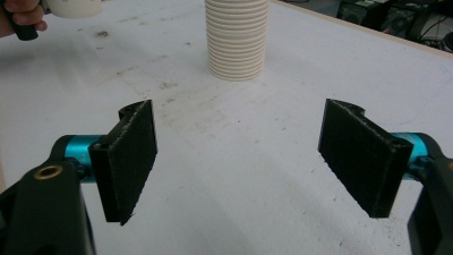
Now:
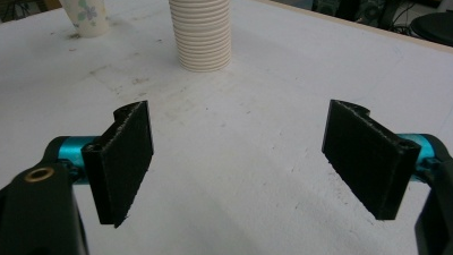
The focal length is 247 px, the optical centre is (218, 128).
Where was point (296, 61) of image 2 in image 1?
[333, 75]
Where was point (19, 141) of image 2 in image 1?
[44, 142]
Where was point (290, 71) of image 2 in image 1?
[327, 86]
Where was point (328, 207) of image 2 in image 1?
[378, 248]
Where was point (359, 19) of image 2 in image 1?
[386, 30]
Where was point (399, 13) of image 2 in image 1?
[429, 25]
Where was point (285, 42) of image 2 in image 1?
[321, 53]
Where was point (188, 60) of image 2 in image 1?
[219, 67]
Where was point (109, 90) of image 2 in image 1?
[136, 93]
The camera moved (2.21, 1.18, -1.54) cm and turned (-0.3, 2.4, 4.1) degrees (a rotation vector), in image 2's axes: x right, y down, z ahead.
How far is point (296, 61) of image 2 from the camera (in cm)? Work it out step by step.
Same point in image 1: (333, 75)
Lens distortion: small
Corrected for the turn = (333, 75) rotated by (0.3, -2.4, -4.1) degrees = (317, 67)
Shift in x = 317 - 296 = 21 px
Pixels from centre = 317 - 218 = 99 px
Depth = (focal length * move right - pixels from centre * move ahead) / shift = (247 * 2.21 - 99 * (-1.54)) / 21 = (545.87 - (-152.46)) / 21 = 698.33 / 21 = 33.3 cm
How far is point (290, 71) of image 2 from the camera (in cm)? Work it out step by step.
Same point in image 1: (327, 86)
Lens distortion: small
Corrected for the turn = (327, 86) rotated by (0.3, -2.4, -4.1) degrees = (312, 78)
Shift in x = 312 - 290 = 22 px
Pixels from centre = 312 - 218 = 94 px
Depth = (focal length * move right - pixels from centre * move ahead) / shift = (247 * 2.21 - 94 * (-1.54)) / 22 = (545.87 - (-144.76)) / 22 = 690.63 / 22 = 31.4 cm
